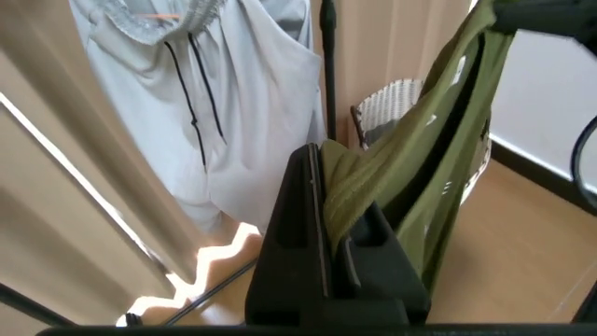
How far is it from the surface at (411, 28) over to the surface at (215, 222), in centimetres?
90.4
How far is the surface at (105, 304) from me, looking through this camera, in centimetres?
94.6
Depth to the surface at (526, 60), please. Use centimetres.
108.7
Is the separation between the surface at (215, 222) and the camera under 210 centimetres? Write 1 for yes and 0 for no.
1
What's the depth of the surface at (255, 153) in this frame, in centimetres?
53.6
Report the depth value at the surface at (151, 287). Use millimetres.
997
